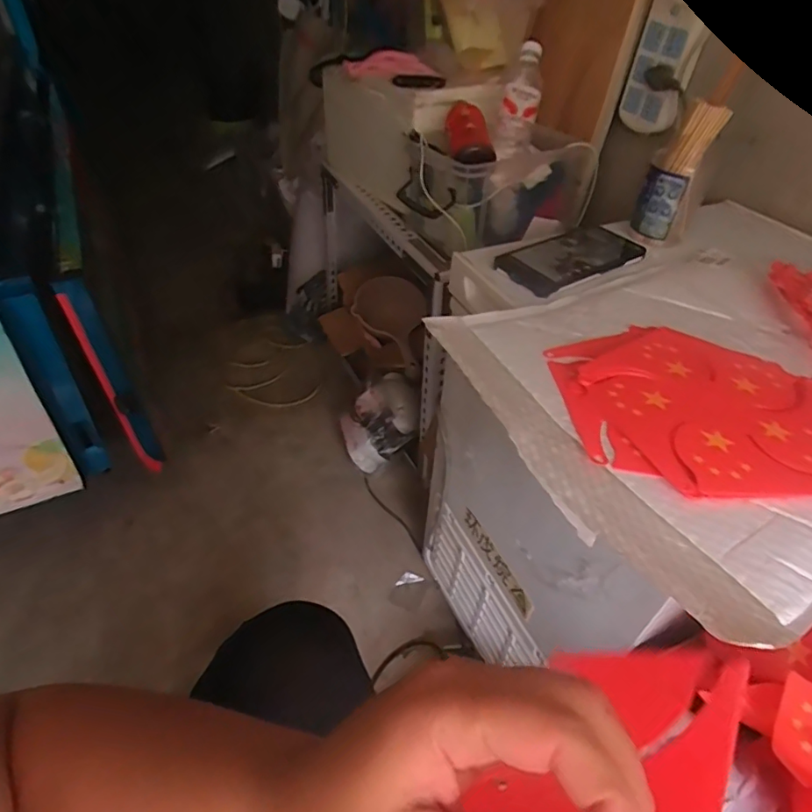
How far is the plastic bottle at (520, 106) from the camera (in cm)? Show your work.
Edge pixels: (532, 39), (504, 158)
Real span: about 18.8 cm
Span in the image = sqrt((532 - 504)^2 + (158 - 39)^2) = 122 px
Focal length: about 520 px
Depth = focal length * real span / span in the image = 520 * 18.8 / 122 = 80.1 cm
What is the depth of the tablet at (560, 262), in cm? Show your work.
Edge pixels: (493, 267), (645, 248)
Real span: about 16.7 cm
Span in the image = sqrt((645 - 493)^2 + (267 - 248)^2) = 153 px
Depth = focal length * real span / span in the image = 520 * 16.7 / 153 = 56.8 cm
